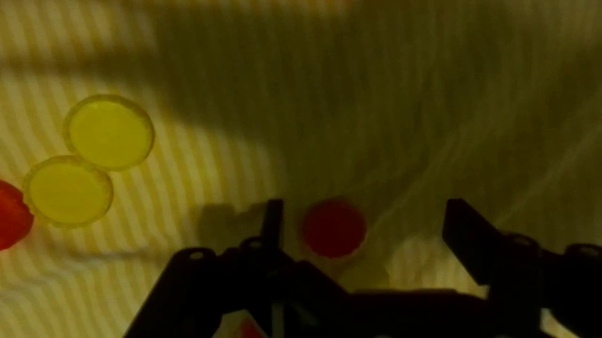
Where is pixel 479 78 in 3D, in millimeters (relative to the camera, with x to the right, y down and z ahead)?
(83, -44, 162)

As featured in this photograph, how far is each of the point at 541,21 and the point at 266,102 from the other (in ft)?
0.43

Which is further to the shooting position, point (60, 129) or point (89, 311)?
point (89, 311)

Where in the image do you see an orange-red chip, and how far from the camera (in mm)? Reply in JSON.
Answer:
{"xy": [334, 228], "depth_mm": 173}

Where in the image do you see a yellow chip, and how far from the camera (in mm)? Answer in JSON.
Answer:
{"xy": [68, 192], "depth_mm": 145}

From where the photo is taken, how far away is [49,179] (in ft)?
0.47

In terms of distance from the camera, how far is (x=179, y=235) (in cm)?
16.4

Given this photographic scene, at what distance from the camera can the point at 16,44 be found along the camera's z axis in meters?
0.13

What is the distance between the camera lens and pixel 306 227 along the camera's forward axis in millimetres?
172

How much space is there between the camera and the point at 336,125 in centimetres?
15.9

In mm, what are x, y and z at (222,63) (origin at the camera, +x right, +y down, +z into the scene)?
(-34, -45, 144)

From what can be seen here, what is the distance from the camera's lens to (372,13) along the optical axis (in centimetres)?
15.0

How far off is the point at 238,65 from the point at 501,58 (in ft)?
0.40

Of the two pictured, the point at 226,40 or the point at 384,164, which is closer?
the point at 226,40

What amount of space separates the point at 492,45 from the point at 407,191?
0.08 m

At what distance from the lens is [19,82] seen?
134 millimetres

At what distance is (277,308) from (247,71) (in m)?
0.10

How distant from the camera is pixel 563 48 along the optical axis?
163mm
